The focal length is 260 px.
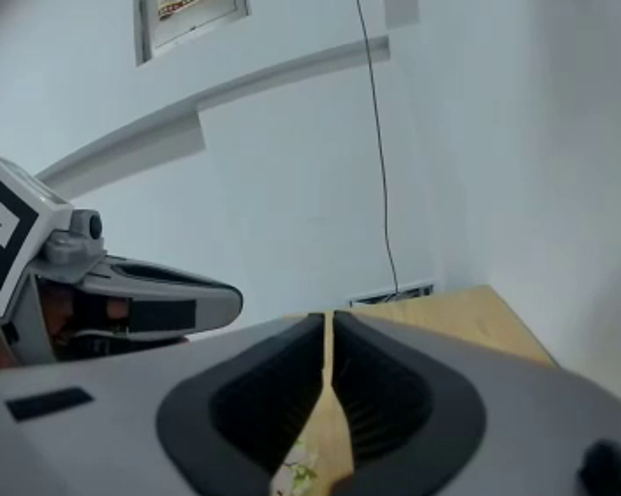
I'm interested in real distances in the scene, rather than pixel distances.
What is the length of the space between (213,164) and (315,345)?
87.3cm

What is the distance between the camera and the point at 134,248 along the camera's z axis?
1144 mm

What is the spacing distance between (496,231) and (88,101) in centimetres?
150.0

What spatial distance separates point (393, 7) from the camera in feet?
1.703

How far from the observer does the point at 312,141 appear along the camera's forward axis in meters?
0.769

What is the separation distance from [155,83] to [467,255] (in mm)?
1191

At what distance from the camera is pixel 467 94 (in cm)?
48.0

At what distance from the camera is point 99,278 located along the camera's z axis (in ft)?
0.454

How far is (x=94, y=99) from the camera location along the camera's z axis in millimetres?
807

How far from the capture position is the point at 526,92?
0.289 meters

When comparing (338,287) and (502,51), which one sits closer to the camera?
(502,51)

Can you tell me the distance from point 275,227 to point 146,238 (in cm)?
64.8

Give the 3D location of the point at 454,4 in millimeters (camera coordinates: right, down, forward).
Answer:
(307, -497, 360)

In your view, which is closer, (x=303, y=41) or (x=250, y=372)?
(x=250, y=372)

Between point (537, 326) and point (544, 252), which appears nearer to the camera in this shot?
point (544, 252)

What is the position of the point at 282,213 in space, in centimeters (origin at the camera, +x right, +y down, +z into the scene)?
(-9.4, -11.1, 87.6)

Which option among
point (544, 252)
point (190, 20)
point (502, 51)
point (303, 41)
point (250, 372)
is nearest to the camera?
point (250, 372)

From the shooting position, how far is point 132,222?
3.595ft

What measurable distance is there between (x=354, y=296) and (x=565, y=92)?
0.837m

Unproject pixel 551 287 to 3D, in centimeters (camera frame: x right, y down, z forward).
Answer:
(41.5, 9.2, 37.3)

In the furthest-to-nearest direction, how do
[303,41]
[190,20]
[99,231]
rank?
[190,20]
[303,41]
[99,231]

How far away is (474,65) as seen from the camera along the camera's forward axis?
0.405m

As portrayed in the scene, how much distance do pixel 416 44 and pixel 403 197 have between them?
47.2 centimetres
